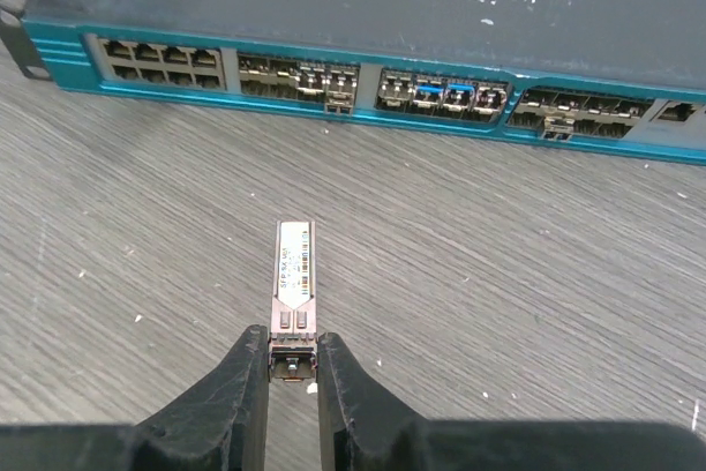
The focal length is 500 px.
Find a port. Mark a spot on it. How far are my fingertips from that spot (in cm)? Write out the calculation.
Where the fingertips would meet: pixel (292, 344), depth: about 14.9 cm
Port: pixel (602, 116), depth: about 23.4 cm
Ahead = object depth - fingertip depth = 23.4 - 14.9 = 8.5 cm
Right of the fingertips: about 14.5 cm
Down from the fingertips: about -9.7 cm
Straight-line distance = sqrt(ahead^2 + right^2 + down^2) = sqrt(8.5^2 + 14.5^2 + (-9.7)^2) = 19.4 cm
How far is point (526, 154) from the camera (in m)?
0.251
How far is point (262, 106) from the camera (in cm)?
25.3
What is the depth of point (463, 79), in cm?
22.6
